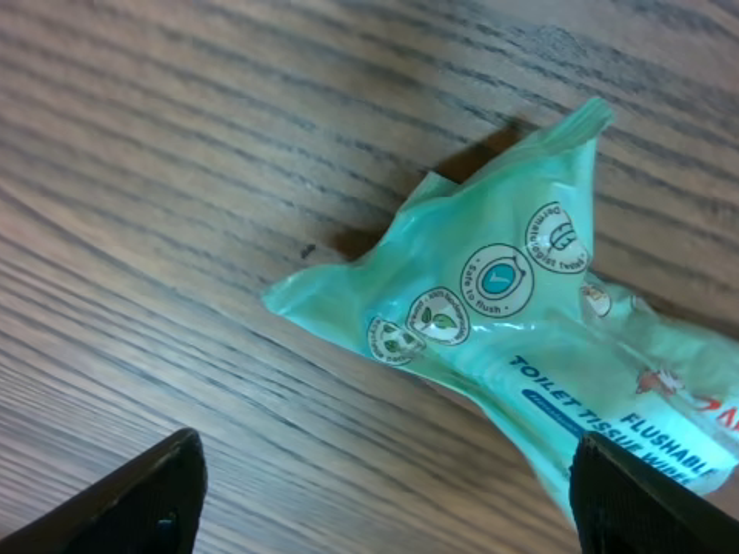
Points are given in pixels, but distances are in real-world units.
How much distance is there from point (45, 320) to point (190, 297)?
0.154 ft

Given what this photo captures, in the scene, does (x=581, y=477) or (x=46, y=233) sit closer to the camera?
(x=581, y=477)

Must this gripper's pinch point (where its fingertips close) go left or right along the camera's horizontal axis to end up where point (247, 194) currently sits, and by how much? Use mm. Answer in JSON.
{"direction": "left", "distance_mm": 37}

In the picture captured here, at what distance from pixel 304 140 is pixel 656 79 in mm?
93

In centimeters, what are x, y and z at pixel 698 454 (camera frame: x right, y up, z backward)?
(7.0, -3.8, -10.3)

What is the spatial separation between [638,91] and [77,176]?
0.501 feet

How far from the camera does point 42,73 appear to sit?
0.436 feet

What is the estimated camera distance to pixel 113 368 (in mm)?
159

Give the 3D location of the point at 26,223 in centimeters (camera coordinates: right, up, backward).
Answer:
(-9.9, 1.5, -14.6)

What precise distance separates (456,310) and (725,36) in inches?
3.89

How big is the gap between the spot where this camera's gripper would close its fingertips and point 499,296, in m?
0.040

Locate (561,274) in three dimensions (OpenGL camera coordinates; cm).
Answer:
(4.0, 0.0, -10.2)

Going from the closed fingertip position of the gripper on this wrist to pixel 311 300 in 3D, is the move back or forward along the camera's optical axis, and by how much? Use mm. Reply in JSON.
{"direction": "forward", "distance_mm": 21}

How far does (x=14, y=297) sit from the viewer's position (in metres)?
0.153

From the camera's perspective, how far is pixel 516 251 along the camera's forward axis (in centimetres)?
10.2

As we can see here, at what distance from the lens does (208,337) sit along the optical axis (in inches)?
6.07

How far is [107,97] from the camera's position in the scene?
13.4 centimetres

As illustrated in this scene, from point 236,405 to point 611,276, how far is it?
0.398ft

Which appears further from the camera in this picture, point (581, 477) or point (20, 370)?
point (20, 370)

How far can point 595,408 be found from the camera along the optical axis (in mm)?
104

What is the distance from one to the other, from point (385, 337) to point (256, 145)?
6.5 cm

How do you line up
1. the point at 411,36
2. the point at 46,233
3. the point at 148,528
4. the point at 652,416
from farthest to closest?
the point at 46,233, the point at 411,36, the point at 652,416, the point at 148,528

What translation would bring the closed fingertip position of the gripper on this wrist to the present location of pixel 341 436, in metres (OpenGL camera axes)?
(-0.012, -0.017, -0.067)

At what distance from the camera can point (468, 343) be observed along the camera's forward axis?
4.22 inches

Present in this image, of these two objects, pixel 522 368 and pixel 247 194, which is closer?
pixel 522 368

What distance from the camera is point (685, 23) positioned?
0.120 m

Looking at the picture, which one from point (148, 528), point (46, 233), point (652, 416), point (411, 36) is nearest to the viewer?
point (148, 528)
